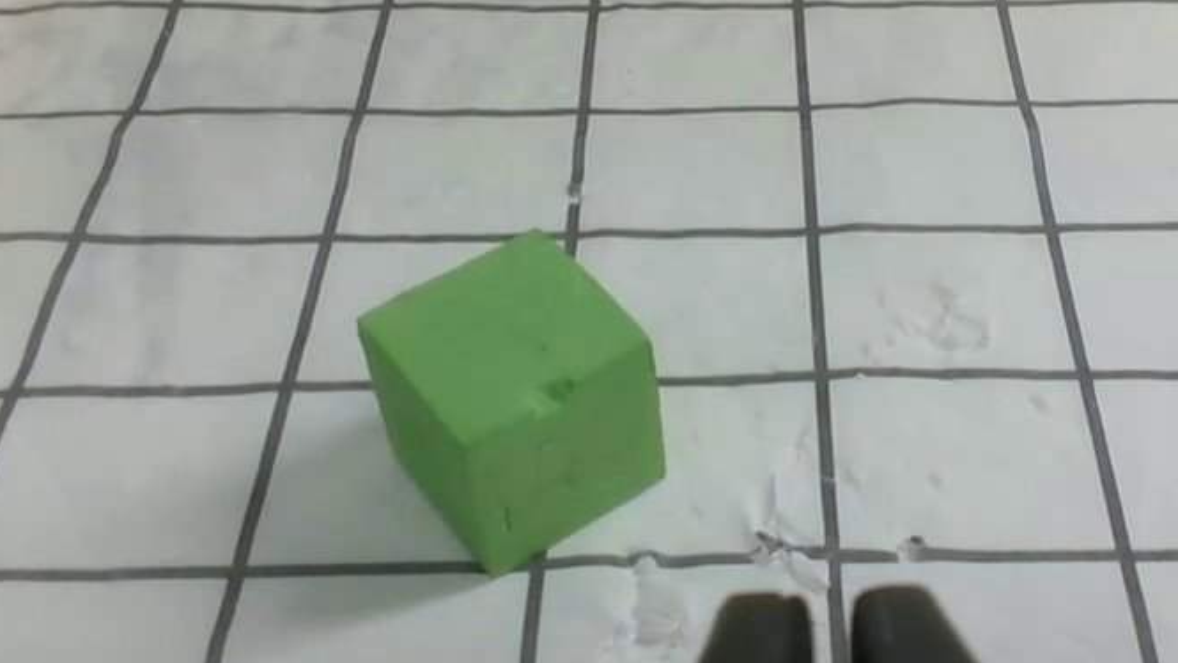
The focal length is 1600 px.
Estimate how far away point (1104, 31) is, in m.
0.369
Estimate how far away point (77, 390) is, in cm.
29.0
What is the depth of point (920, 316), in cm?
30.1
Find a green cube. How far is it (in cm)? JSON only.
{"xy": [519, 394], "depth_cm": 24.1}
